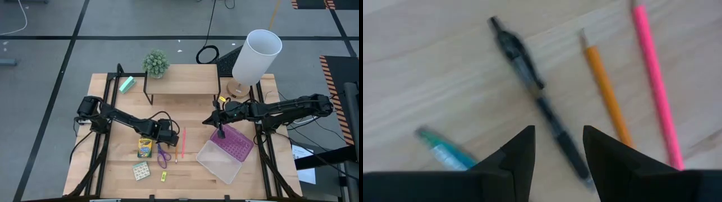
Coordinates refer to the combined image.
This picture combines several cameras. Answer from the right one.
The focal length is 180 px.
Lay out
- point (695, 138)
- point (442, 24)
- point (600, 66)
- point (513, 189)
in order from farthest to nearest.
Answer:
point (695, 138)
point (600, 66)
point (442, 24)
point (513, 189)

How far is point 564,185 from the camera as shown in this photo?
13.5 centimetres

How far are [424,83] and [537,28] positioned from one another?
0.258 feet

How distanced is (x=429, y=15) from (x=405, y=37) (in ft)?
0.062

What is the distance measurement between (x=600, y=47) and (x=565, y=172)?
9.4 centimetres

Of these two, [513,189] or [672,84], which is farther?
[672,84]

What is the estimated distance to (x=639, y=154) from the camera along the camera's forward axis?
70 millimetres

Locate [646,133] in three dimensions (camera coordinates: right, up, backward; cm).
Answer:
(8.3, -2.5, -14.6)

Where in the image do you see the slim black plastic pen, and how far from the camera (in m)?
(538, 100), 0.122 m

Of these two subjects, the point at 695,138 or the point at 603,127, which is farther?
the point at 695,138

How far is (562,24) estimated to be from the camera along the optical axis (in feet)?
0.404

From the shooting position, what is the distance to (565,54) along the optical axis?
0.126 meters

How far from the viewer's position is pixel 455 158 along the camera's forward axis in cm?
11.3

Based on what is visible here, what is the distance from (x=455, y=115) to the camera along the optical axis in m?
0.114

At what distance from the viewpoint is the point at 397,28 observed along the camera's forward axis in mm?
103

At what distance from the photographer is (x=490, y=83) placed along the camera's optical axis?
0.117m

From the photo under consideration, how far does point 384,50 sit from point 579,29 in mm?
120

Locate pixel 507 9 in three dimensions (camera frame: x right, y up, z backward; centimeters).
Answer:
(-2.3, 5.9, -11.5)
